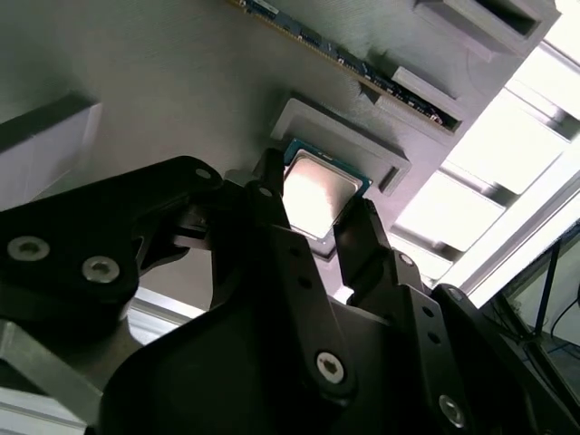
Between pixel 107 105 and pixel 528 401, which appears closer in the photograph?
pixel 528 401

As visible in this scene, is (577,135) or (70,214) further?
(577,135)

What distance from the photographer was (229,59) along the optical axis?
13.8 cm

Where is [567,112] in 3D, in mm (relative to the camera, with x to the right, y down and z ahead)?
(122, -45, 155)

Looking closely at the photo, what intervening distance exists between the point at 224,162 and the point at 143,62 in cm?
5.1

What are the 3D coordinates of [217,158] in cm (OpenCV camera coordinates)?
(-3.2, -2.6, 16.0)

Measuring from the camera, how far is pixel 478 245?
19.2 centimetres

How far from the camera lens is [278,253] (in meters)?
0.084

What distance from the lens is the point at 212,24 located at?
0.132 m

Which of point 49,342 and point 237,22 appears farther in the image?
point 237,22

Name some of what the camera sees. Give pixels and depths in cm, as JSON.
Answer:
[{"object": "cpu", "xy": [318, 193], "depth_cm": 14.9}]

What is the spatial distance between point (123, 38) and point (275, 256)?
0.363 ft

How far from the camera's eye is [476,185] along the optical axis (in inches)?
6.86

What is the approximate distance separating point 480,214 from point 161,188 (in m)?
0.158

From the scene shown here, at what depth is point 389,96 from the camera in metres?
0.121

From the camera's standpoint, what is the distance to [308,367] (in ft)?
0.198

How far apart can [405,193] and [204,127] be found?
0.313 ft

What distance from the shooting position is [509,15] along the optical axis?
11.3 centimetres
